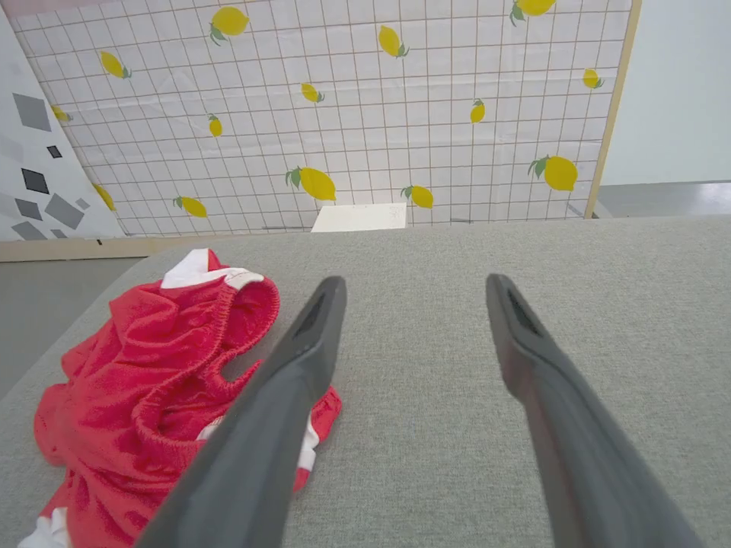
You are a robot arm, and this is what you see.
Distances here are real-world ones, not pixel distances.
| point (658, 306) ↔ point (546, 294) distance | 3.3 in |
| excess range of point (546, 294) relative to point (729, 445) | 4.4 in |
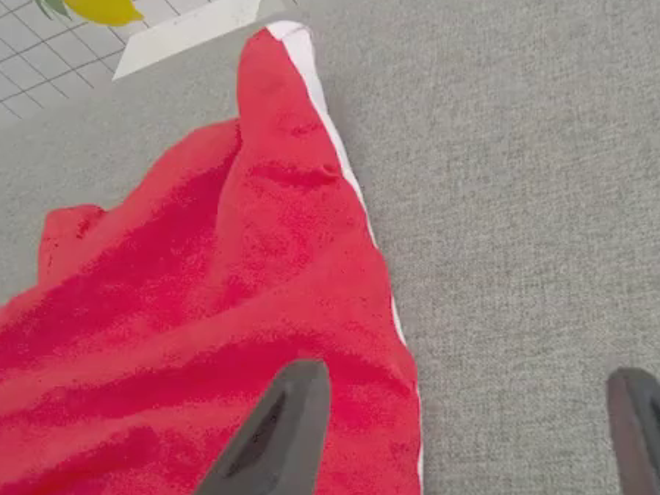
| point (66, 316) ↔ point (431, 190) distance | 5.1 in |
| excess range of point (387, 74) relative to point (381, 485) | 4.7 in |
